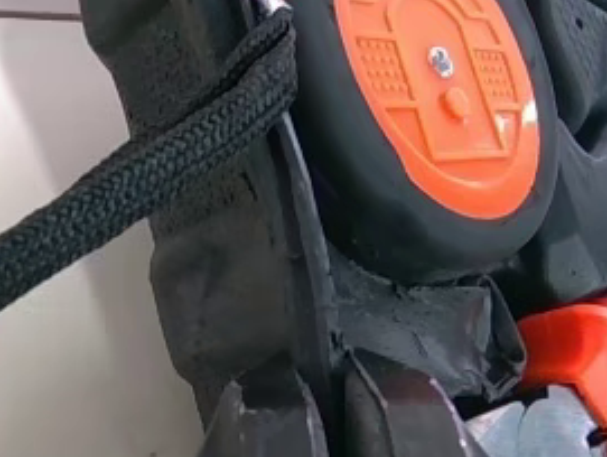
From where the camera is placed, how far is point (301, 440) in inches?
2.96

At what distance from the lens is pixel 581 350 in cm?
14.1

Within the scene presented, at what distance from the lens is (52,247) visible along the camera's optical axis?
0.076 meters

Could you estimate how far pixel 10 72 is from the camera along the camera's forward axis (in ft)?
0.455

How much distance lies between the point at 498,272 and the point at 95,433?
70mm

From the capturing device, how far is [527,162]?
13.3cm

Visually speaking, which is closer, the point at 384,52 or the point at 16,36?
the point at 384,52

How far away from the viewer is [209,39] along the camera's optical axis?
101 mm

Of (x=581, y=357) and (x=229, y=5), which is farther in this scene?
(x=581, y=357)

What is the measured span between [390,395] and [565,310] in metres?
0.069

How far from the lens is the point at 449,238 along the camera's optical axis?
0.115 metres

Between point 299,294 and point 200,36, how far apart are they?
0.102ft

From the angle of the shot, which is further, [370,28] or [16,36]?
[16,36]

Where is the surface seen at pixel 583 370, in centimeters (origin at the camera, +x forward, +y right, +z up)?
(13.8, 4.3, -2.2)

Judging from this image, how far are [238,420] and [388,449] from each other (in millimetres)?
14

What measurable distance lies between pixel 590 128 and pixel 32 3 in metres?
0.104

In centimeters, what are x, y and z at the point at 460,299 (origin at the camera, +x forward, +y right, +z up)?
(13.0, 2.3, -1.1)

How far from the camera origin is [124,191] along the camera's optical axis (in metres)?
0.081

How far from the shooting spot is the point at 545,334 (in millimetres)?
143

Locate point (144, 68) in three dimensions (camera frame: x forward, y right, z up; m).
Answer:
(0.112, -0.020, 0.020)
